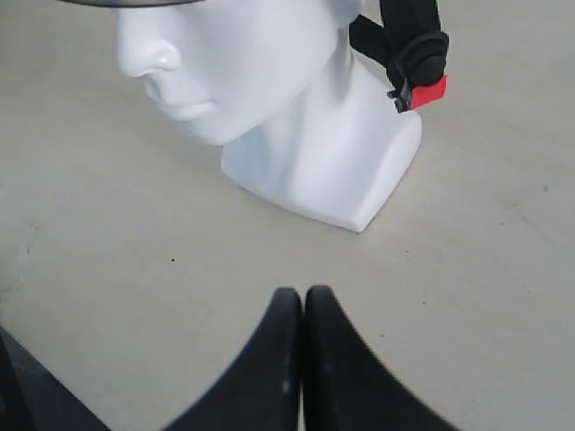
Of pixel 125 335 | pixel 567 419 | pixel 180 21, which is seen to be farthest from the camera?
pixel 125 335

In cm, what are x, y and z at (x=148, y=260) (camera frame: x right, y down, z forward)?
(-13.1, 4.2, 50.1)

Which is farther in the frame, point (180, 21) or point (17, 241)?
point (17, 241)

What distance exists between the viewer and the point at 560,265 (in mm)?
400

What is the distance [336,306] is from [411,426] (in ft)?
0.128

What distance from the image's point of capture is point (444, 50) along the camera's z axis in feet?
0.975

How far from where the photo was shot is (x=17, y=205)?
0.582m

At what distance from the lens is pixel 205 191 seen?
1.726 feet

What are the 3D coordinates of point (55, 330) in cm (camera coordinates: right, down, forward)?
(-20.9, 10.3, 48.8)

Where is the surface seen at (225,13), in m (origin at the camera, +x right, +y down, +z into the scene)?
(-0.031, -0.100, 0.255)

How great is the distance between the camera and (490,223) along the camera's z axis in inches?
17.01

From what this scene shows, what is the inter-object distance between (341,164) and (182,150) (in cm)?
21.0

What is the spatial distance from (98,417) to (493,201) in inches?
14.52

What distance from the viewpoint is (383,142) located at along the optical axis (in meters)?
0.426

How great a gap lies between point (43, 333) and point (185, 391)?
0.156 m

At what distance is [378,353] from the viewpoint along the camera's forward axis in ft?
1.324

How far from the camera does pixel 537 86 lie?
48.9 cm

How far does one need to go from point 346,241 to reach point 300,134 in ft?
0.378

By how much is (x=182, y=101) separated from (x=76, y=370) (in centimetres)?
28.2

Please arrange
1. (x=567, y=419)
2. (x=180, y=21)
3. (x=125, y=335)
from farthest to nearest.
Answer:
(x=125, y=335) > (x=567, y=419) > (x=180, y=21)

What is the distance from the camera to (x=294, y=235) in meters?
0.474

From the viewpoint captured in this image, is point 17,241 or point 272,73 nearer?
point 272,73

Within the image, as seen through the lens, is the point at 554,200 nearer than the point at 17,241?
Yes
